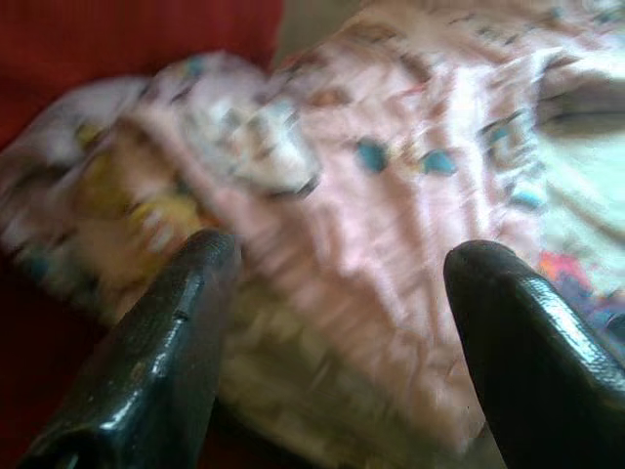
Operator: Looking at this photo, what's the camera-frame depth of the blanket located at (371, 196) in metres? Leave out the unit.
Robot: 0.466
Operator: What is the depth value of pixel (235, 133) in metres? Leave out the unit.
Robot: 0.425
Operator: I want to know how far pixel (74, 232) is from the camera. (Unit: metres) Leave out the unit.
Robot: 0.412
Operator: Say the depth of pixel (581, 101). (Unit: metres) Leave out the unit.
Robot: 0.694
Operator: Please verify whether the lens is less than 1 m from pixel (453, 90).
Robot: yes
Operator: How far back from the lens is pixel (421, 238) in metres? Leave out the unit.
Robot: 0.429
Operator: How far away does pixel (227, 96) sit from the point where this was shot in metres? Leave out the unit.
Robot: 0.557
